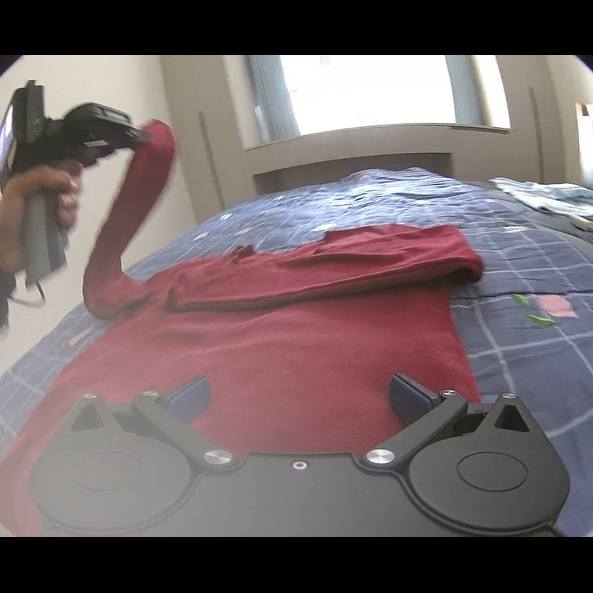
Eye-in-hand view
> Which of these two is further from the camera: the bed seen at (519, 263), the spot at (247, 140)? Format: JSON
{"result": "spot at (247, 140)"}
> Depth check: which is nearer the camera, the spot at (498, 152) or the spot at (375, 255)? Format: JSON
{"result": "spot at (375, 255)"}
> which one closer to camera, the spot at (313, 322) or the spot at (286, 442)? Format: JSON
{"result": "spot at (286, 442)"}
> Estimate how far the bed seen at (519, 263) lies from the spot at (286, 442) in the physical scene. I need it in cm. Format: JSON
{"result_cm": 31.2}
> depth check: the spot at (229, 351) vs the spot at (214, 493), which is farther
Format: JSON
{"result": "spot at (229, 351)"}
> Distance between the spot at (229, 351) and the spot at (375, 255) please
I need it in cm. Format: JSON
{"result_cm": 17.7}
